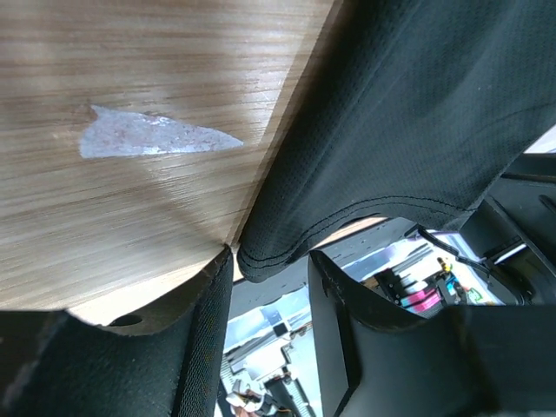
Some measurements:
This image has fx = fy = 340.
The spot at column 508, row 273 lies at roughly 0.362 meters from the camera.
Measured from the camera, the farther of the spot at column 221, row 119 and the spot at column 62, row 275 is the spot at column 62, row 275.
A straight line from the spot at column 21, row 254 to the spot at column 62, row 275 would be 0.020 meters long.
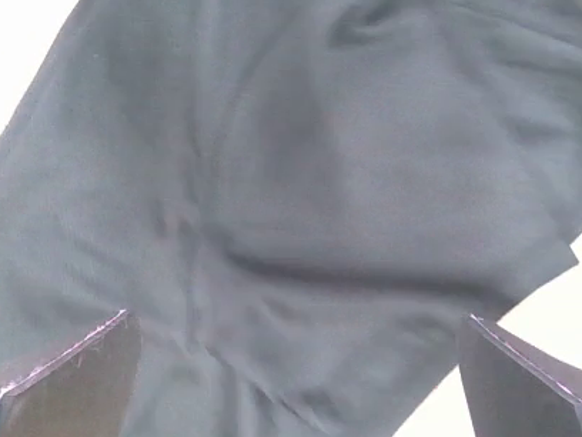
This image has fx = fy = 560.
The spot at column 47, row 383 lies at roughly 0.099 meters from the camera.
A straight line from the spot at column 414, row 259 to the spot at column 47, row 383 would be 0.166 meters long.
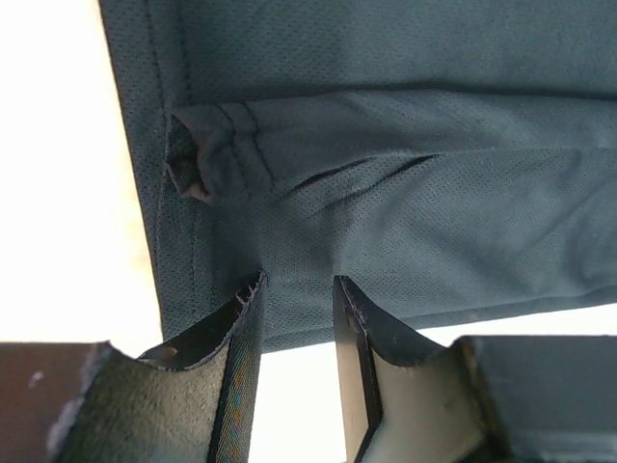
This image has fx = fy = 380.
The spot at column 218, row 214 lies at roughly 0.122 meters from the camera.
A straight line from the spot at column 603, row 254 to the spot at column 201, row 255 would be 0.193 meters long.
